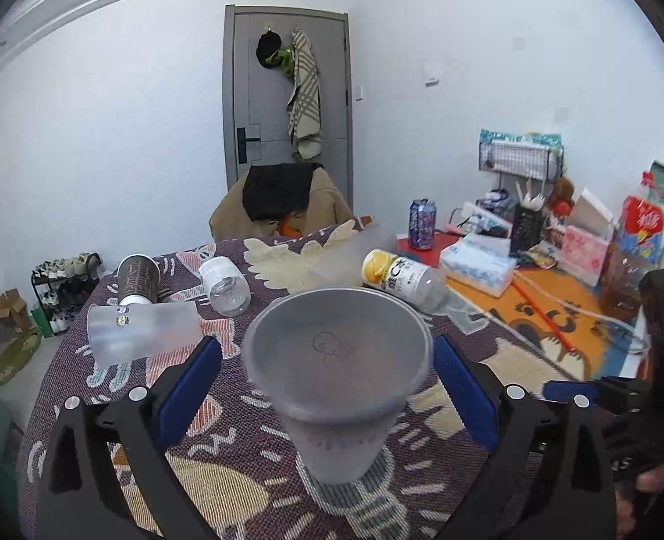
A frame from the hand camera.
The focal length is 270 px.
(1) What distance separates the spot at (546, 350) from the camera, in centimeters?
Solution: Approximately 28.9 cm.
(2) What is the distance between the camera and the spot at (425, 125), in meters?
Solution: Approximately 1.121 m.
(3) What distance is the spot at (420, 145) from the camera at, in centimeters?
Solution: Approximately 120.1 cm.
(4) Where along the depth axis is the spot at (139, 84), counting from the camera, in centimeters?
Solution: Approximately 107.6 cm.
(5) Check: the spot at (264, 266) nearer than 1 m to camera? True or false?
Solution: True.
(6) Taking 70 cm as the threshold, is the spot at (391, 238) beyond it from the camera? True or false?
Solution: False.
